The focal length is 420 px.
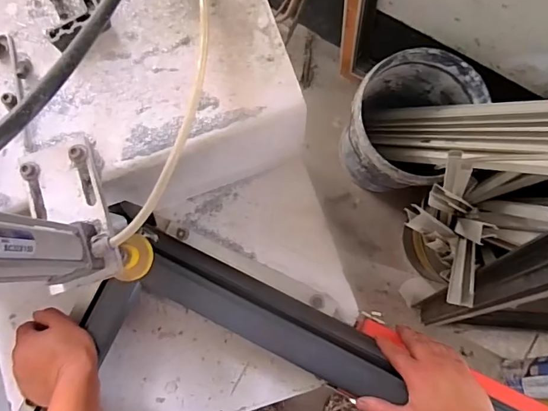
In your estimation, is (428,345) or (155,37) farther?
(428,345)

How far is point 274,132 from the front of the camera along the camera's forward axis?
43.8cm

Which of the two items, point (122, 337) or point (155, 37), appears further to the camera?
point (122, 337)

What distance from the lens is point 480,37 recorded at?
3.312 feet

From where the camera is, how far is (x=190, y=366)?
0.570 meters

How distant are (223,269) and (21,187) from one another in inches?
10.56

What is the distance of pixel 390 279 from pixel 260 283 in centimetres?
86.8

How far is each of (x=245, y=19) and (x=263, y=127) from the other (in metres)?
0.110

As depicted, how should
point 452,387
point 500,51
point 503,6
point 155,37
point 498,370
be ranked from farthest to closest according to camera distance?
point 498,370, point 500,51, point 503,6, point 452,387, point 155,37

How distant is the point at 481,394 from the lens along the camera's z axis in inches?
18.33

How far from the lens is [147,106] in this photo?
41.3 cm

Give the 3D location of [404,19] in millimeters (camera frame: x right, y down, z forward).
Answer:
(331, -476, 1085)

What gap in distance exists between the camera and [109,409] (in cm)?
55.4

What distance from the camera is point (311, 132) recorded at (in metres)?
1.392

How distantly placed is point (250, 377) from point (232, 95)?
372 mm

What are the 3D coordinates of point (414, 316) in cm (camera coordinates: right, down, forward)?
(42.7, 33.9, 130.5)

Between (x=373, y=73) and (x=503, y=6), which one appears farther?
(x=373, y=73)

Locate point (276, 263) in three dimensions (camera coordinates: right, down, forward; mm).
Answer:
(4, 80, 585)

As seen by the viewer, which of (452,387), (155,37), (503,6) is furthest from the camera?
(503,6)

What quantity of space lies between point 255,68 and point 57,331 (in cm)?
37.9

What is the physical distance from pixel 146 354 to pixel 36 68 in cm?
38.2

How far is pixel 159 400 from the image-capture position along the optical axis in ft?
1.841

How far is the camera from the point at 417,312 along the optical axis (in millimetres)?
1308
